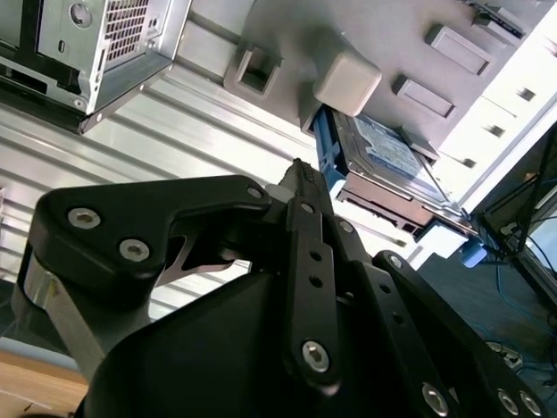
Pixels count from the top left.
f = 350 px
- far object pixel (15,256) vs the disk at (386,155): Pixel (15,256)
- depth to pixel (521,168): 48.9 inches
- pixel (432,343) distance from lens: 3.8 inches
- farther one between pixel (535,10) and pixel (271,293): Pixel (535,10)
- lens-to-pixel (136,329) distance: 2.8 inches
- Euclidean distance pixel (271,293) to the disk at (386,155): 7.9 inches
- viewer distance to pixel (113,237): 2.9 inches
